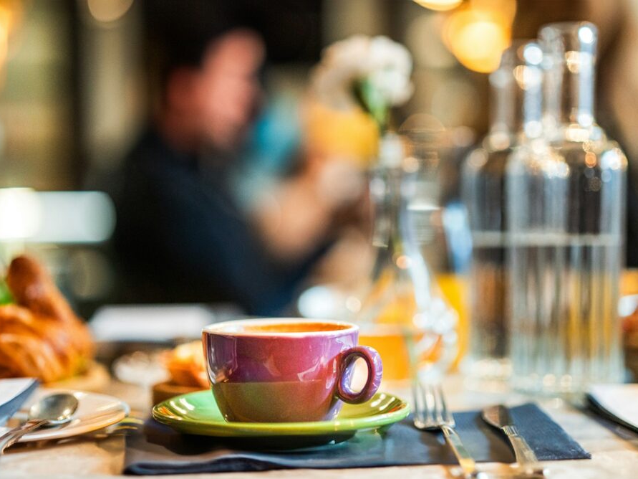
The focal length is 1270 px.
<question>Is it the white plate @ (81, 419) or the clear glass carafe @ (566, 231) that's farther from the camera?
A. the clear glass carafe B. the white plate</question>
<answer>A</answer>
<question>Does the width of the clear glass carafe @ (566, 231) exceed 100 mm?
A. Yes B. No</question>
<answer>B</answer>
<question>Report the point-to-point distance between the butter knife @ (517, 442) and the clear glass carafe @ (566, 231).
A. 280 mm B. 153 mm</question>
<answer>A</answer>
